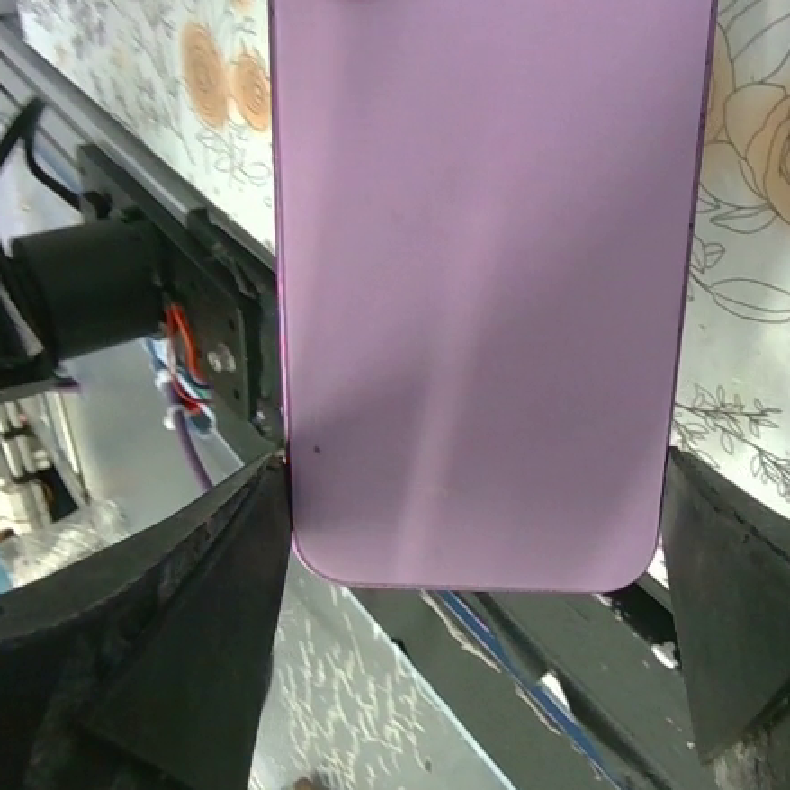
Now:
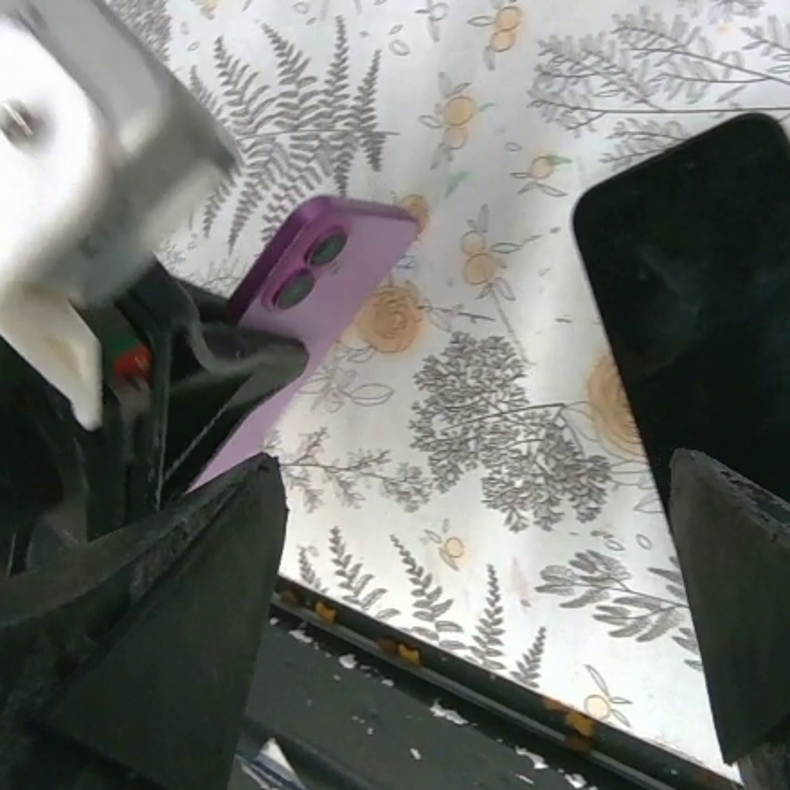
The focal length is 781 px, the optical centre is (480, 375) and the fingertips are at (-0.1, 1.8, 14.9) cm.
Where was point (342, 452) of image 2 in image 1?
[687, 383]
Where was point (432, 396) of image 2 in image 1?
out of view
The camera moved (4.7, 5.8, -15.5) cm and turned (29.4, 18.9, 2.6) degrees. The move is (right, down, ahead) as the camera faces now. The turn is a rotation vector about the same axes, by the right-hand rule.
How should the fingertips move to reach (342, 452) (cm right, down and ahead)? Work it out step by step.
Match in image 1: (687, 383)
Lens distortion: small
Corrected for the turn = (687, 383) rotated by (-29.4, -18.9, -2.6) degrees = (440, 816)
Parallax in y = 816 - 452 = 364 px
Pixels from centre = 816 - 375 = 441 px
Depth = (focal length * move down - pixels from centre * move ahead) / parallax = (781 * 5.8 - 441 * (-15.5)) / 364 = (4529.8 - (-6835.5)) / 364 = 11365.3 / 364 = 31.2 cm
Right of the camera = (x - centre x) * depth / focal length = (342 - 480) * 31.2 / 781 = -5.5 cm
Down from the camera = (y - centre y) * depth / focal length = (452 - 375) * 31.2 / 781 = 3.1 cm
Offset = (right, down, depth) - fingertips = (-5.5, 3.1, 31.2) - (-0.1, 1.8, 14.9) = (-5.4, 1.3, 16.3) cm
Between the fingers? no
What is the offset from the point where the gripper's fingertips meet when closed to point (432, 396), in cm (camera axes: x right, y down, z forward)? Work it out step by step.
Match in image 1: out of view, so can't triangulate
Estimated depth ≈ 29.3 cm
Right of the camera = (x - centre x) * depth / focal length = (432 - 480) * 29.3 / 781 = -1.8 cm
Down from the camera = (y - centre y) * depth / focal length = (396 - 375) * 29.3 / 781 = 0.8 cm
Offset = (right, down, depth) - fingertips = (-1.8, 0.8, 29.3) - (-0.1, 1.8, 14.9) = (-1.7, -1.0, 14.4) cm
Between the fingers? no
